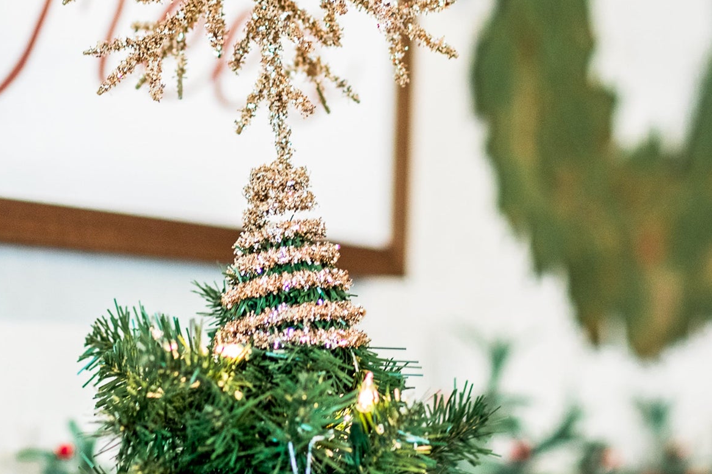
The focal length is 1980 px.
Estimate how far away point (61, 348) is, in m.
1.142
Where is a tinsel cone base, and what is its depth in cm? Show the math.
Position in the image: (286, 270)
Edge pixels: (268, 165), (298, 344)
Span in pixels = sqrt((298 - 268)^2 + (344 - 165)^2) = 181 px
Real span: about 8.0 cm
Distance from the camera = focal length * real span / span in pixels = 1980 * 8.0 / 181 = 87.5 cm
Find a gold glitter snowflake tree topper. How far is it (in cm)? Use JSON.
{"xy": [278, 27], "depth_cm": 89.4}
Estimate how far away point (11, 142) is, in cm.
110.7
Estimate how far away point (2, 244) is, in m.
1.106
